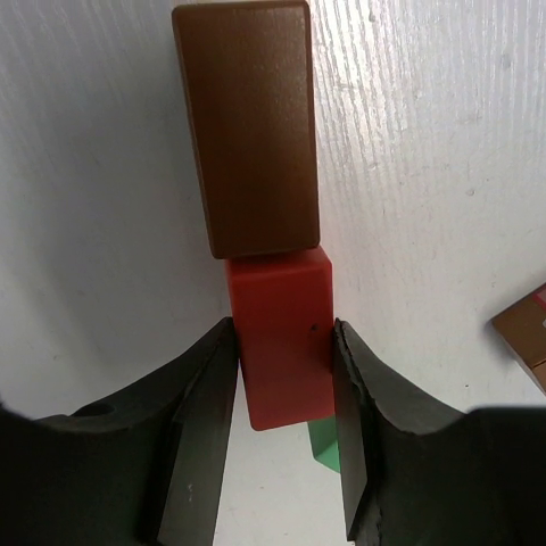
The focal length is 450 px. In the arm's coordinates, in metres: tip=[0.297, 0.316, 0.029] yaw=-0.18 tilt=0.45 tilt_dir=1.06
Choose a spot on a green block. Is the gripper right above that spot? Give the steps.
Green block: at (323, 432)
Going straight down, the gripper lands at: (286, 329)
Gap right in the picture ≈ 0.013 m
Gap up in the picture ≈ -0.044 m
Picture right, in the arm's axes = (cos(yaw), sin(yaw)) = (cos(-0.18), sin(-0.18)) = (0.984, -0.179)
Picture up, in the arm's axes = (-sin(yaw), cos(yaw)) = (0.179, 0.984)
Move = gap right · picture right + gap up · picture up = 0.013 · (0.984, -0.179) + (-0.044) · (0.179, 0.984) = (0.005, -0.046) m
Goal = tip + move = (0.297, 0.316) + (0.005, -0.046) = (0.302, 0.270) m
Length of the move = √(0.005² + (-0.046)²) = 0.046 m
Lined up (within 0.02 m)? 0.046 ≥ 0.02, so no
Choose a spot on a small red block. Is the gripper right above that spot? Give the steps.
Small red block: at (280, 292)
Going straight down, the gripper lands at: (286, 329)
Gap right in the picture ≈ -0.003 m
Gap up in the picture ≈ 0.023 m
Picture right, in the arm's axes = (cos(yaw), sin(yaw)) = (cos(-0.18), sin(-0.18)) = (0.984, -0.179)
Picture up, in the arm's axes = (-sin(yaw), cos(yaw)) = (0.179, 0.984)
Move = gap right · picture right + gap up · picture up = -0.003 · (0.984, -0.179) + 0.023 · (0.179, 0.984) = (0.001, 0.023) m
Goal = tip + move = (0.297, 0.316) + (0.001, 0.023) = (0.298, 0.339) m
Length of the move = √(0.001² + 0.023²) = 0.023 m
Lined up (within 0.02 m)? 0.023 ≥ 0.02, so no
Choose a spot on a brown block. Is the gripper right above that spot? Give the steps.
Brown block: at (245, 54)
Going straight down, the gripper lands at: (286, 329)
Gap right in the picture ≈ -0.010 m
Gap up in the picture ≈ 0.083 m
Picture right, in the arm's axes = (cos(yaw), sin(yaw)) = (cos(-0.18), sin(-0.18)) = (0.984, -0.179)
Picture up, in the arm's axes = (-sin(yaw), cos(yaw)) = (0.179, 0.984)
Move = gap right · picture right + gap up · picture up = -0.010 · (0.984, -0.179) + 0.083 · (0.179, 0.984) = (0.005, 0.083) m
Goal = tip + move = (0.297, 0.316) + (0.005, 0.083) = (0.302, 0.399) m
Length of the move = √(0.005² + 0.083²) = 0.083 m
Lined up (within 0.02 m)? 0.083 ≥ 0.02, so no
